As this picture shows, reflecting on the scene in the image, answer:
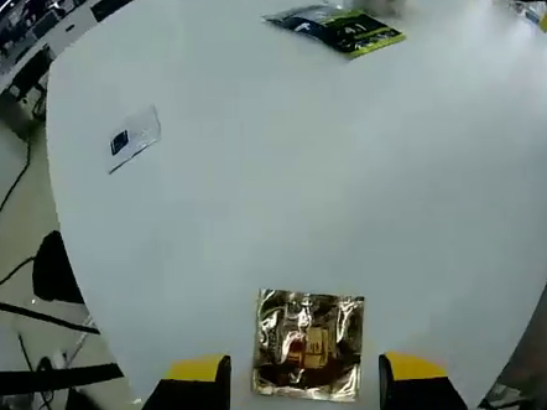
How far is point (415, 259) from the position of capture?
14.3 centimetres

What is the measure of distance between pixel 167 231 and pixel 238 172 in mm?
65

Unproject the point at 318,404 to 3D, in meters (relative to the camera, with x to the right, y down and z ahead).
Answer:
(0.023, 0.111, 0.114)

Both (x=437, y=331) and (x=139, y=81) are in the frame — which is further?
(x=139, y=81)

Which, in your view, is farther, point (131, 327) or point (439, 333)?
point (131, 327)

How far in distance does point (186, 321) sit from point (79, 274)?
11.4 cm

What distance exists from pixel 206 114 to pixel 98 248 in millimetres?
145

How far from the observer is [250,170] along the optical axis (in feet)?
0.61

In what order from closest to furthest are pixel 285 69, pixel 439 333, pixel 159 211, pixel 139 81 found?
pixel 439 333 → pixel 159 211 → pixel 285 69 → pixel 139 81

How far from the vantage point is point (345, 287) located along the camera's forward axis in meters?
0.14

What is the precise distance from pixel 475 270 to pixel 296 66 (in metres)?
0.24

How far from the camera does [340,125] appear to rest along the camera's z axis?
0.19m

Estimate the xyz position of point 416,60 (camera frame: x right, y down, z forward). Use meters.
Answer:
(0.153, -0.170, 0.230)

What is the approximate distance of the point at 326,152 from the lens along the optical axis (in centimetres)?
18.4

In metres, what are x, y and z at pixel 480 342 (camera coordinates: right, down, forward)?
(0.132, 0.085, 0.111)

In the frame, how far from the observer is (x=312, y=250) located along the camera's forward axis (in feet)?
0.51

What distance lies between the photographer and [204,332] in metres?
0.14

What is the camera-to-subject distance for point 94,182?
0.21 meters

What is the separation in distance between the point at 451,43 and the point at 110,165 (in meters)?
0.44

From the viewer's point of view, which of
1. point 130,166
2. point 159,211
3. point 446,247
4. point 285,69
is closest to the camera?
point 446,247

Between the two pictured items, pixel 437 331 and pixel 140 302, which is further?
pixel 140 302

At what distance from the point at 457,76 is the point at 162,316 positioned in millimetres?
361

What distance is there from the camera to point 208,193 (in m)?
0.18
